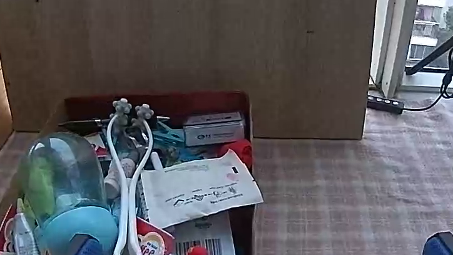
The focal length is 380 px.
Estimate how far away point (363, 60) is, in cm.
48.9
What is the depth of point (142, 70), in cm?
49.8
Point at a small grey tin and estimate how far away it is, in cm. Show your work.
Position in the image: (214, 130)
Edge pixels: (183, 133), (245, 123)
Size in pixels = √((245 - 183)² + (133 - 123)²) = 63 px
True size ≈ 6.8 cm
Distance = focal length · true size / size in pixels = 380 · 6.8 / 63 = 41.0 cm
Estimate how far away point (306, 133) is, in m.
0.535
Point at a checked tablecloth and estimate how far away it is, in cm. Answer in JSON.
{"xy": [351, 250], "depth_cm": 39.0}
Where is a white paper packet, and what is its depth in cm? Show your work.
Position in the image: (201, 190)
Edge pixels: (144, 202), (251, 177)
Size in pixels = √((251 - 144)² + (202 - 177)²) = 110 px
True size ≈ 9.7 cm
Distance = focal length · true size / size in pixels = 380 · 9.7 / 110 = 33.5 cm
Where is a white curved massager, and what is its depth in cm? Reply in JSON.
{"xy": [126, 200], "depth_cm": 31.4}
